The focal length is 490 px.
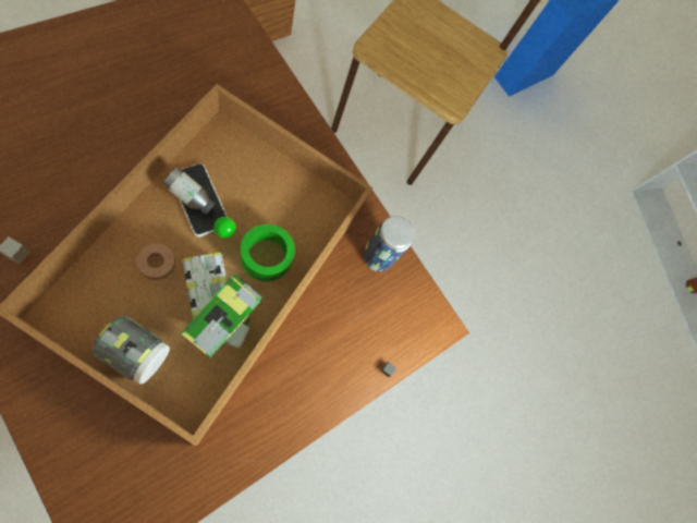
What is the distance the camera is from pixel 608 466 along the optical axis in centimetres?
181.5

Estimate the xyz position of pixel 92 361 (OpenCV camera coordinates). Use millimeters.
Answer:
(-462, 180, 890)

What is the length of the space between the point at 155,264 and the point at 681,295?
2.158 meters

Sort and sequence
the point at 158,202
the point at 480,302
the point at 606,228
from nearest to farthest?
the point at 158,202
the point at 480,302
the point at 606,228

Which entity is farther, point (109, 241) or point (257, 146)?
point (257, 146)

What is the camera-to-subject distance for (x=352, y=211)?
1020 mm

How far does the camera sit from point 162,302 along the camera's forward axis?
95.0 cm

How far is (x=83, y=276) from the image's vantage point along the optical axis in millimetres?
935

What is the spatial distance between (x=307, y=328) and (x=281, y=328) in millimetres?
52

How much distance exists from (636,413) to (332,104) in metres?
1.729

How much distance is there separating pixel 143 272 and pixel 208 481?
0.399 m

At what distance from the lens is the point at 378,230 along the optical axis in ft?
3.146

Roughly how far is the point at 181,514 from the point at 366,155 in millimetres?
1518

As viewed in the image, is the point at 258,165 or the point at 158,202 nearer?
the point at 158,202

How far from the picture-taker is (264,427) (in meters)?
0.918

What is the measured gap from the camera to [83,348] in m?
0.894

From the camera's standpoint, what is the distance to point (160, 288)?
3.143ft

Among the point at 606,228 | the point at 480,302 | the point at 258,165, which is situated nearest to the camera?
the point at 258,165

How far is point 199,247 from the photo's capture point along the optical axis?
100.0 cm

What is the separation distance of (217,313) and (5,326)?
0.397 meters

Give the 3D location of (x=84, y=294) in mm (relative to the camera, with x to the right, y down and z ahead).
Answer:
(-494, 62, 924)

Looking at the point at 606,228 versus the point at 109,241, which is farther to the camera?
the point at 606,228

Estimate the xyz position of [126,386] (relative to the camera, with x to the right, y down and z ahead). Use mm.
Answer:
(-399, 224, 889)
